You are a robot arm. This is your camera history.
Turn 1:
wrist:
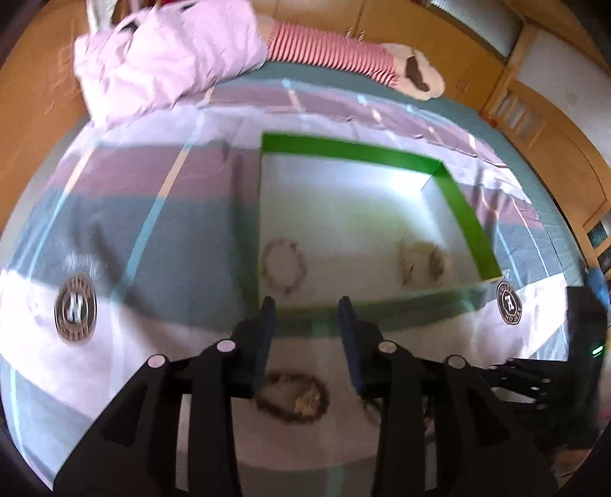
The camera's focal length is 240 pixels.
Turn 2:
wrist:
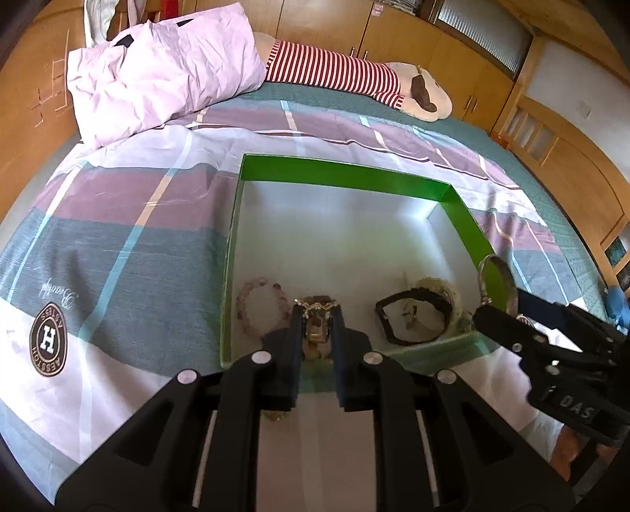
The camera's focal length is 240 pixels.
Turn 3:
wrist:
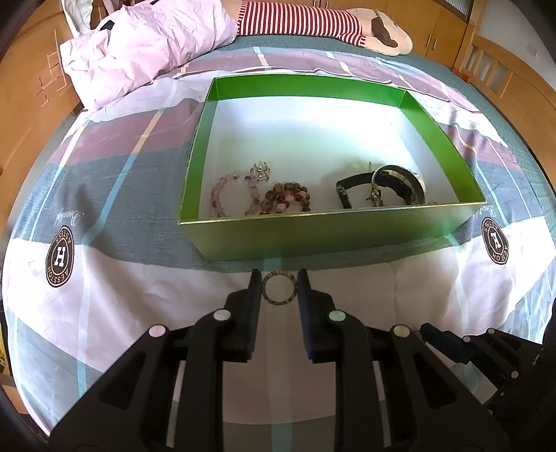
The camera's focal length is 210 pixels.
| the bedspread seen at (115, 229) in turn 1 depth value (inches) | 8.7 |
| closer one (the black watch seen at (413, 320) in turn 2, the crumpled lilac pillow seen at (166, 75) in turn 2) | black watch |
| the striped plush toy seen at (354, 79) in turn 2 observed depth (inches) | 29.2 |
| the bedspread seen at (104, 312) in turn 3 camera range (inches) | 5.6 |
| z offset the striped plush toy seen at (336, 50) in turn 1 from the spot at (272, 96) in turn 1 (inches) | 8.1 |
